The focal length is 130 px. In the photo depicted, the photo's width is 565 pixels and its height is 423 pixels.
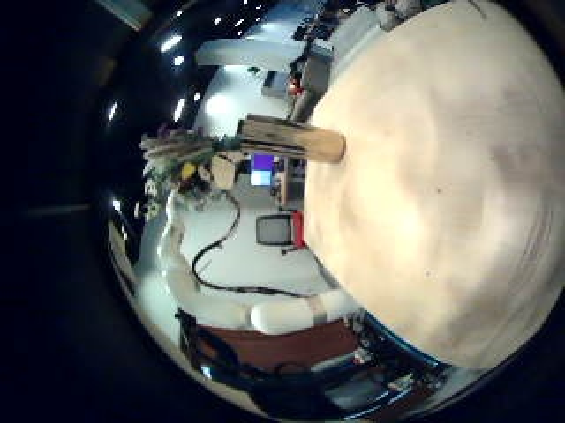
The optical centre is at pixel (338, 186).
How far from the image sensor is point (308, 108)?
9.410 ft

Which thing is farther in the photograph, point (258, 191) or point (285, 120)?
point (258, 191)

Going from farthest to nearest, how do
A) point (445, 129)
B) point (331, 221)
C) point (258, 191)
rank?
1. point (258, 191)
2. point (331, 221)
3. point (445, 129)

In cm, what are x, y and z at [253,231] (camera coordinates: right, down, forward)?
(-149.5, 79.0, 197.0)

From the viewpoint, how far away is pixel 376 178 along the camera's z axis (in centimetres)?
27.5

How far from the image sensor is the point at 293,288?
1654 millimetres

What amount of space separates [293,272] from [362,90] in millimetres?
2417

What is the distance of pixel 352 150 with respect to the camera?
14.12 inches

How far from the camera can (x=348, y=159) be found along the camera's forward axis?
0.369 m

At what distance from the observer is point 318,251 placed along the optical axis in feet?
1.668

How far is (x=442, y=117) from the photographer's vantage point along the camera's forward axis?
156mm

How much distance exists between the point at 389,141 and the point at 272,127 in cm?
27.3

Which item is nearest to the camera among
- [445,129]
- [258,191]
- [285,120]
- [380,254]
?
[445,129]

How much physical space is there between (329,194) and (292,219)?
1610mm

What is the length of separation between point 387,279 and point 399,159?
23.6 cm

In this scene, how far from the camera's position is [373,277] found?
253mm

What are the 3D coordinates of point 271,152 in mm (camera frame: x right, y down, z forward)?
(-181, -89, 320)

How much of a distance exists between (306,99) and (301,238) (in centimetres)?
276.8

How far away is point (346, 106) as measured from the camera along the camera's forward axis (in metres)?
0.397

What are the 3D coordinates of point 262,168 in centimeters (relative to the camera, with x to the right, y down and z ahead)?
(-119.5, -27.7, 185.4)

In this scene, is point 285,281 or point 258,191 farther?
point 258,191

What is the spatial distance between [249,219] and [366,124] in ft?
8.218
